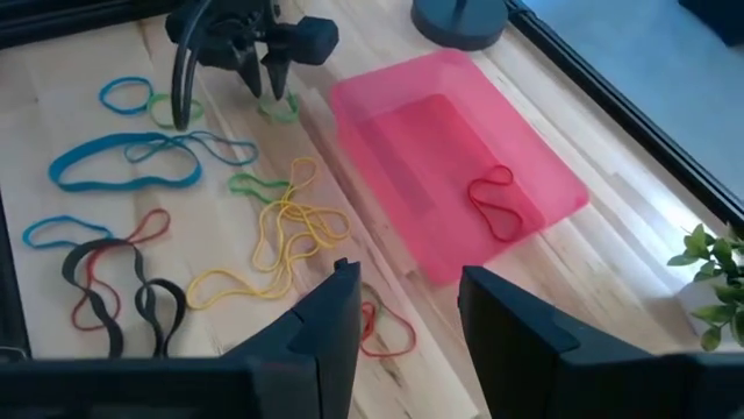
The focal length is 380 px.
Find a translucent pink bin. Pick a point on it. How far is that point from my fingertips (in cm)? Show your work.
Where the fingertips would meet: pixel (416, 274), depth ≈ 10.9 cm
Translucent pink bin: pixel (433, 128), depth ≈ 48.9 cm
Ahead = object depth − fingertip depth = 48.9 − 10.9 = 38.0 cm
Right of the fingertips ≈ 5.8 cm
Down from the fingertips ≈ -12.4 cm
Total distance = √(ahead² + right² + down²) = √(38.0² + 5.8² + (-12.4)²) = 40.4 cm
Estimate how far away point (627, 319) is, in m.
0.396
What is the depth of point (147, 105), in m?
0.453
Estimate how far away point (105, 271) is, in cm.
35.4
